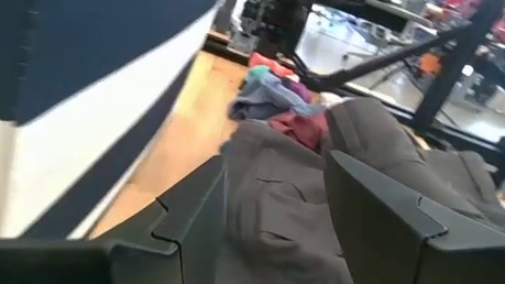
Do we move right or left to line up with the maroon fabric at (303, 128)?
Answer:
Right.
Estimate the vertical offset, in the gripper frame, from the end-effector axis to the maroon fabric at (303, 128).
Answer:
Down 0.085 m.
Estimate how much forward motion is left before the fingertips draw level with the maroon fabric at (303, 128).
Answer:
0.231 m.
